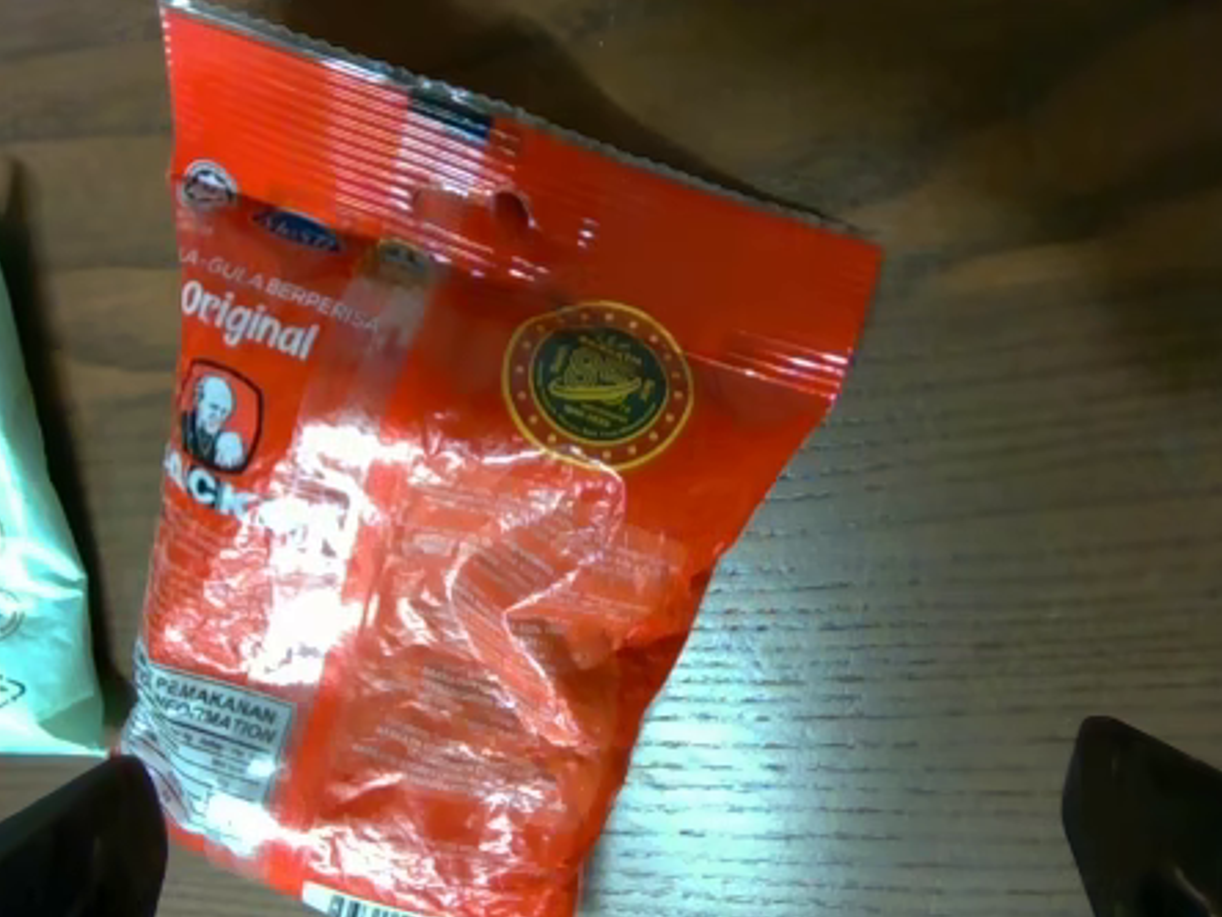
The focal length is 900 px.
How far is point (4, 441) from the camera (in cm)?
17.9
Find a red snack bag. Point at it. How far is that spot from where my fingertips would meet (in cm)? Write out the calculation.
Where the fingertips would meet: pixel (590, 817), depth ≈ 9.5 cm
Red snack bag: pixel (452, 521), depth ≈ 13.9 cm
Ahead = object depth - fingertip depth = 13.9 - 9.5 = 4.4 cm
Right of the fingertips ≈ -2.1 cm
Down from the fingertips ≈ -3.0 cm
Total distance = √(ahead² + right² + down²) = √(4.4² + (-2.1)² + (-3.0)²) = 5.7 cm
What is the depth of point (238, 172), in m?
0.137
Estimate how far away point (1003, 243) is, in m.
0.137
